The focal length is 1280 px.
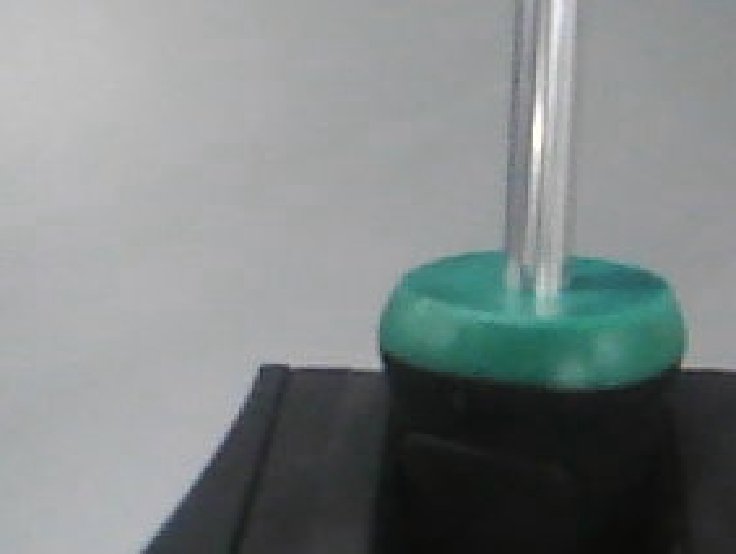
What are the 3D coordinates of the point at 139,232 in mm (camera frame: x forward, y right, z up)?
(1508, -255, 53)

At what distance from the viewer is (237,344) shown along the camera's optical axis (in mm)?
1406

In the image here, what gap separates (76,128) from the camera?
1.61 m

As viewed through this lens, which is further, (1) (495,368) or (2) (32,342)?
(2) (32,342)

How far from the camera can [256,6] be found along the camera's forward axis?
1.71 metres

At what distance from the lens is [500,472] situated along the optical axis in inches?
4.06

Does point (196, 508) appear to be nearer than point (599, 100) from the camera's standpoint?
Yes

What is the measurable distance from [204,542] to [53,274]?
1431 mm

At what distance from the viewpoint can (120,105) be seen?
1.62 meters

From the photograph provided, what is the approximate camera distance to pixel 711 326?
134.1cm

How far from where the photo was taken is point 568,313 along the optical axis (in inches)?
4.14

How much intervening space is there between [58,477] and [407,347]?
128.5cm

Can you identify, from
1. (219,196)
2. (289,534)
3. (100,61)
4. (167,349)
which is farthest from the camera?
(100,61)

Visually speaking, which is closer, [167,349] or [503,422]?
[503,422]

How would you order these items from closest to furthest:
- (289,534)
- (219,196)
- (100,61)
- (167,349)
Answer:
(289,534), (167,349), (219,196), (100,61)

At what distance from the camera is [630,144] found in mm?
1498

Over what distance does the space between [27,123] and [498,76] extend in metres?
0.57

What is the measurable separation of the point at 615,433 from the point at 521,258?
18 millimetres

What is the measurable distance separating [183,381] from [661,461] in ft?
4.27

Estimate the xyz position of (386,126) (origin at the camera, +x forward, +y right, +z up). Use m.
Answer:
(1.561, 0.021, 0.182)

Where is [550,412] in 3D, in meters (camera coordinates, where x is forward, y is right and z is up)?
(0.102, 0.014, -0.011)

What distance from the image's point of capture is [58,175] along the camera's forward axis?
1.57 metres
